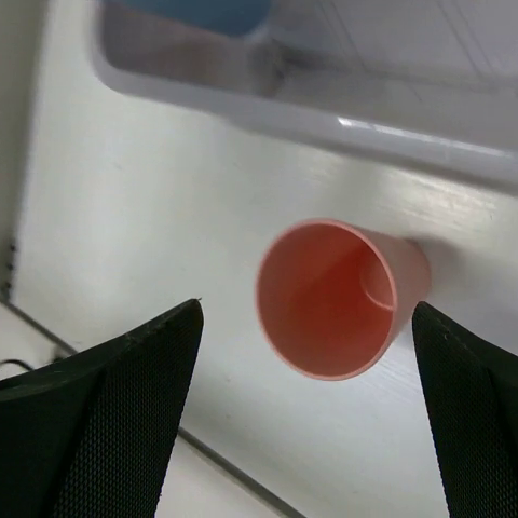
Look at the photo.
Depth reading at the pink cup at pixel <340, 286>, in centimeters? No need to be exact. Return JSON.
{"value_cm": 32}
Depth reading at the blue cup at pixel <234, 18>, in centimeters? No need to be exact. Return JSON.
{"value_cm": 31}
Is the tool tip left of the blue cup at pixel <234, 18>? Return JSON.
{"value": false}
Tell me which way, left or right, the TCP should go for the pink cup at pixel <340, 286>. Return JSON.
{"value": "right"}
